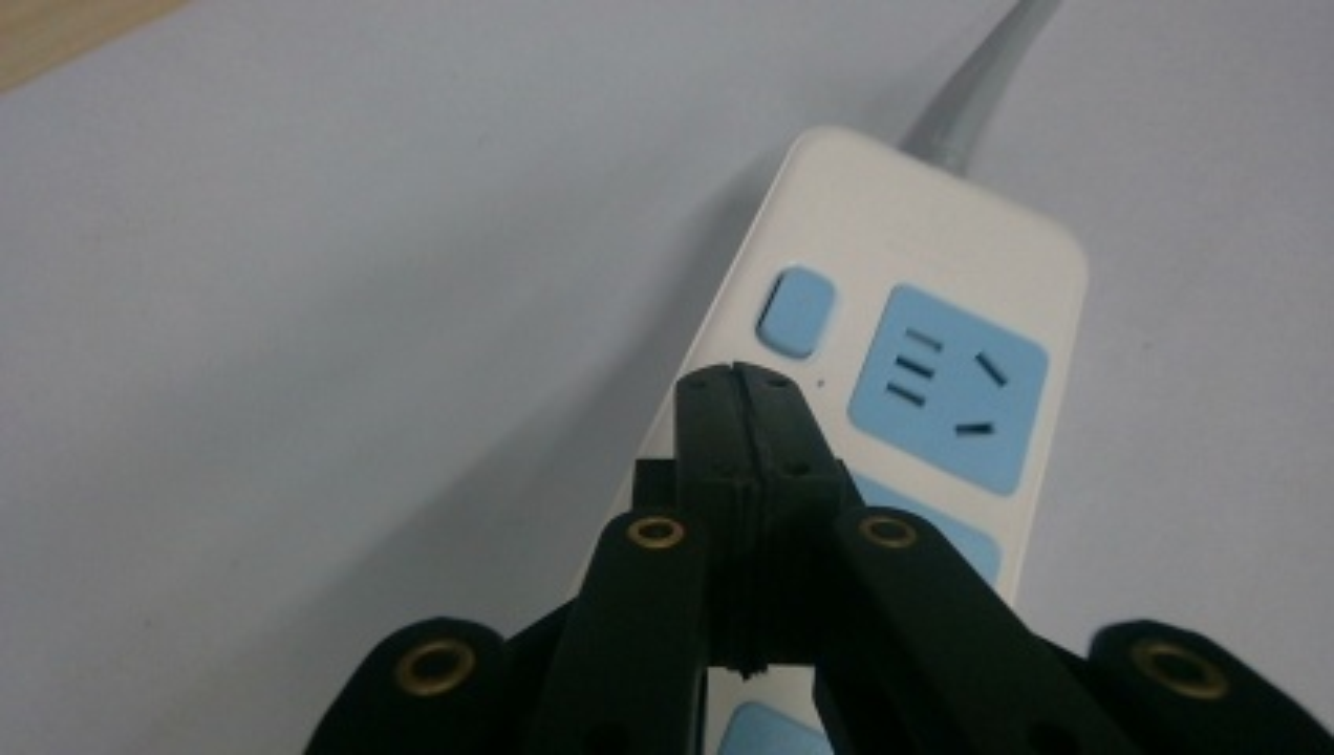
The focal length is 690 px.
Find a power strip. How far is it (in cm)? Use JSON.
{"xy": [901, 294], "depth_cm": 13.7}
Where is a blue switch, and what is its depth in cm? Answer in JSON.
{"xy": [794, 319], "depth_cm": 13.1}
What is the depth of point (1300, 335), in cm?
18.3
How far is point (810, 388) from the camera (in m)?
0.127
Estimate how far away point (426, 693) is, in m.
0.054
